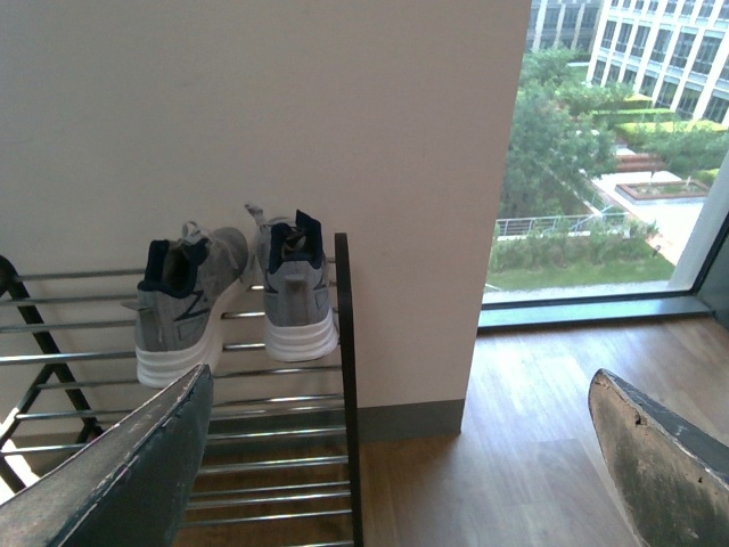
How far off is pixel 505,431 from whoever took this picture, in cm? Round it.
Its depth is about 102 cm.
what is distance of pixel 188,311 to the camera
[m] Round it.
The depth is 0.47 m.
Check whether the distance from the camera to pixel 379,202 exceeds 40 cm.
yep
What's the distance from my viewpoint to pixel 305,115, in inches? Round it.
It's about 23 in away.
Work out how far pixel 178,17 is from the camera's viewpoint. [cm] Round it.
About 50 cm.
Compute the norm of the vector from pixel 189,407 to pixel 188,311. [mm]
About 415 mm.
